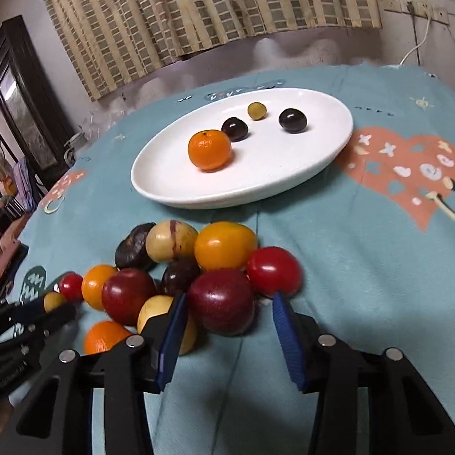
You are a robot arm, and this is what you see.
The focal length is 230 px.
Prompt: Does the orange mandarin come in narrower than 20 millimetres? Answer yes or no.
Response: No

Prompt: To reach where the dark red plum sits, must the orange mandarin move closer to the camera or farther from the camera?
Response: Closer

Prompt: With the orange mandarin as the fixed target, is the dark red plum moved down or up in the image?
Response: Up

